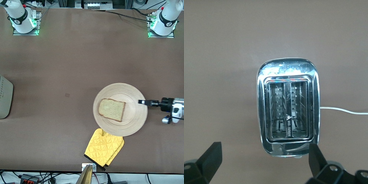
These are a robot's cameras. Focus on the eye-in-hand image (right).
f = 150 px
**If I wanted my jaws lined up with the toaster at pixel column 287, row 109, how far would I slide sideways (metres)?**
right by 0.039

**How far does the hand need to go straight ahead to be even with the toaster at pixel column 287, row 109 (metres)? Leave out the unit.**
0.205

